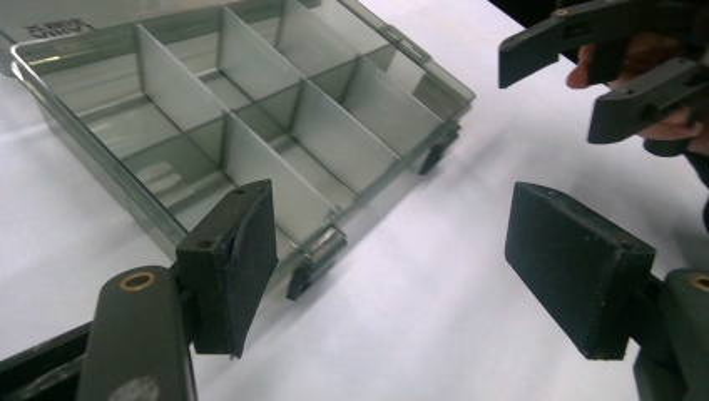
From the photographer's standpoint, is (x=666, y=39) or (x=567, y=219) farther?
(x=666, y=39)

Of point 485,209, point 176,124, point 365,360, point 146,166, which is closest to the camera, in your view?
point 146,166

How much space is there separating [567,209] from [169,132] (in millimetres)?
183

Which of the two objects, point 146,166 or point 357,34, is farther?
point 357,34

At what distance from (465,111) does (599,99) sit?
0.300 feet

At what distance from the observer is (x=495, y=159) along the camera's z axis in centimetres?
27.7

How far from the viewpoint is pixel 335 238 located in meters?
0.147

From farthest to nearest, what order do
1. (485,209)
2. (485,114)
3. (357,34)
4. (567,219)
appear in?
(485,114)
(357,34)
(485,209)
(567,219)

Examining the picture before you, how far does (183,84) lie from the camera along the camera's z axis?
0.163 metres

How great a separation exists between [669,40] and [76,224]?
0.310m

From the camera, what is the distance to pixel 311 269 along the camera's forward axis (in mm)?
140

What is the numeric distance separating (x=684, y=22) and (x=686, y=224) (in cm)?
22.2

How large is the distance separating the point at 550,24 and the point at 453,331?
6.66 inches

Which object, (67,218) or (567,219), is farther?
(67,218)

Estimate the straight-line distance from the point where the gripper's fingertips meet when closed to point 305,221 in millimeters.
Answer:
59

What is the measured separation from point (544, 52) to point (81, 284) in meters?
0.244

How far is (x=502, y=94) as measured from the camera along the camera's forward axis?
336 mm

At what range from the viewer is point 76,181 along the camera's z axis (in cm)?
15.6

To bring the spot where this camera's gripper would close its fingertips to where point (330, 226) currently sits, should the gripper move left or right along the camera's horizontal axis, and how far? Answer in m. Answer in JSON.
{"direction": "left", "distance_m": 0.019}

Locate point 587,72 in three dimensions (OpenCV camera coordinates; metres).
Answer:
(0.143, -0.079, 0.221)

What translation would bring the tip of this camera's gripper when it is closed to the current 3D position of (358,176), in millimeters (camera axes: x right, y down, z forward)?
(-8, -15, 86)

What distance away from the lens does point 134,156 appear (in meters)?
0.129

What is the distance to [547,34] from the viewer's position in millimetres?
191

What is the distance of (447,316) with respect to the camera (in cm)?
18.5

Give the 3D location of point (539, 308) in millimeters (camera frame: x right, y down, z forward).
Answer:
(107, 62, 209)

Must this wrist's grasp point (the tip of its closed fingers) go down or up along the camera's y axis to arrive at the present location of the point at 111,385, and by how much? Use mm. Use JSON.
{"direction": "down", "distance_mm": 20}

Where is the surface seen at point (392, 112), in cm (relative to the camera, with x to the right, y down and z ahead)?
(2.3, -5.3, 22.0)
